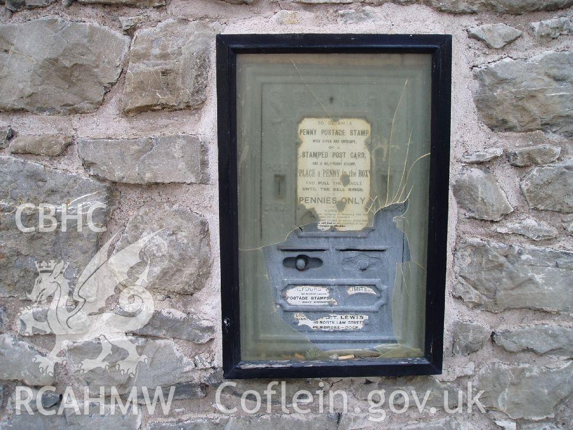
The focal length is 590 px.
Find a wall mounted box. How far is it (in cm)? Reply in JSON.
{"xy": [332, 204], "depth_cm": 104.3}
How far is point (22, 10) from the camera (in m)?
1.04
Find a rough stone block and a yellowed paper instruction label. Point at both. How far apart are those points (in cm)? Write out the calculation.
Rough stone block: at (140, 372), depth ≈ 108.0 cm
Yellowed paper instruction label: at (335, 171), depth ≈ 103.7 cm
Gap across the image ≈ 50.7 cm
Depth gap = 108.0 - 103.7 = 4.3 cm
Straight-line distance = √(gap across the image² + depth gap²) = √(50.7² + 4.3²) = 50.9 cm
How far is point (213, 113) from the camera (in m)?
1.05
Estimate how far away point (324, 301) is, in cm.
106.7
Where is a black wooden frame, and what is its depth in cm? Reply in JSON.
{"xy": [231, 195], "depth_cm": 102.9}
